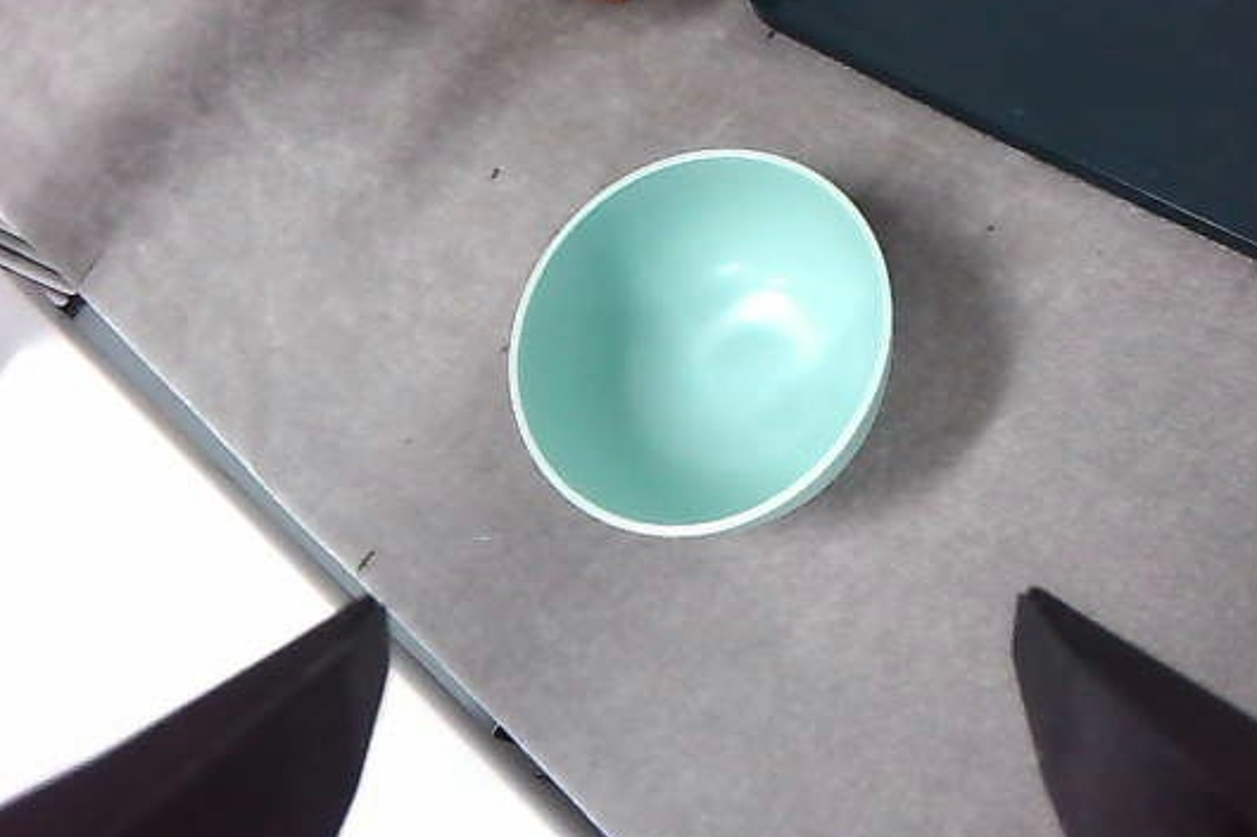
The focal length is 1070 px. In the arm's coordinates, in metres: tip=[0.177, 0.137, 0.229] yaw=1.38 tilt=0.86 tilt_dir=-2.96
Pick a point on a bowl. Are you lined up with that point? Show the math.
Bowl: pixel (704, 341)
Where the gripper would land if it went straight down: (982, 756)
Offset right in the picture ≈ -0.079 m
Offset up in the picture ≈ 0.133 m
Picture right, in the arm's axes = (cos(yaw), sin(yaw)) = (cos(1.38), sin(1.38)) = (0.190, 0.982)
Picture up, in the arm's axes = (-sin(yaw), cos(yaw)) = (-0.982, 0.190)
Move = offset right × picture right + offset up × picture up = -0.079 × (0.190, 0.982) + 0.133 × (-0.982, 0.190) = (-0.146, -0.052) m
Goal = tip + move = (0.177, 0.137) + (-0.146, -0.052) = (0.031, 0.085) m
Length of the move = √((-0.146)² + (-0.052)²) = 0.155 m
Lined up (within 0.02 m)? 0.155 ≥ 0.02, so no
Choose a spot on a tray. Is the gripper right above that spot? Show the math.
Tray: pixel (1134, 3)
Where the gripper would land if it went straight down: (982, 756)
Offset right in the picture ≈ 0.072 m
Offset up in the picture ≈ 0.232 m
Picture right, in the arm's axes = (cos(yaw), sin(yaw)) = (cos(1.38), sin(1.38)) = (0.190, 0.982)
Picture up, in the arm's axes = (-sin(yaw), cos(yaw)) = (-0.982, 0.190)
Move = offset right × picture right + offset up × picture up = 0.072 × (0.190, 0.982) + 0.232 × (-0.982, 0.190) = (-0.214, 0.115) m
Goal = tip + move = (0.177, 0.137) + (-0.214, 0.115) = (-0.037, 0.252) m
Length of the move = √((-0.214)² + 0.115²) = 0.243 m
Lined up (within 0.02 m)? 0.243 ≥ 0.02, so no
